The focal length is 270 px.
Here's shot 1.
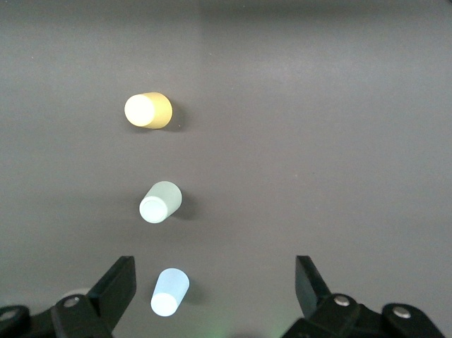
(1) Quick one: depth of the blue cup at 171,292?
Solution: about 22.8 inches
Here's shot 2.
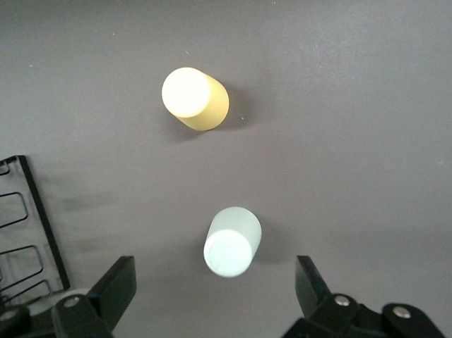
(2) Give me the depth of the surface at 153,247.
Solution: about 16.3 inches
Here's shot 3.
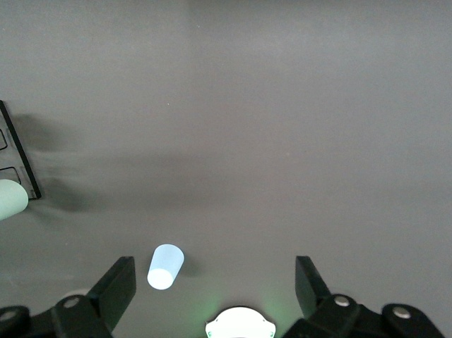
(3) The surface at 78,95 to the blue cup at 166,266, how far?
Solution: about 16.1 inches
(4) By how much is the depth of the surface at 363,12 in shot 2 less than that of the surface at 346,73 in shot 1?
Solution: 7.3 inches
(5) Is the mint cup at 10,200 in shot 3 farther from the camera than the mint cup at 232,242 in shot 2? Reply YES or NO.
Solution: YES
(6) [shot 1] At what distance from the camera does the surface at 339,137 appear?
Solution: about 22.3 inches
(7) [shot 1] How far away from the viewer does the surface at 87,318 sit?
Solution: about 3.7 inches
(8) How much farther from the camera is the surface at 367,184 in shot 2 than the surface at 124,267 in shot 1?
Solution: 9.2 inches
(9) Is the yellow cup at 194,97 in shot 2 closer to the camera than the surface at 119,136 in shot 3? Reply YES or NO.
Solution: YES
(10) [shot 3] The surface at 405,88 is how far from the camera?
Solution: about 21.1 inches
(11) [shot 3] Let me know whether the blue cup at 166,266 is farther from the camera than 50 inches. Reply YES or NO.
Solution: NO
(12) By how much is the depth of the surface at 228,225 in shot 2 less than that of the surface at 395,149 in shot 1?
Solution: 9.3 inches
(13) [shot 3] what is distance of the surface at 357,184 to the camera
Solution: about 23.8 inches
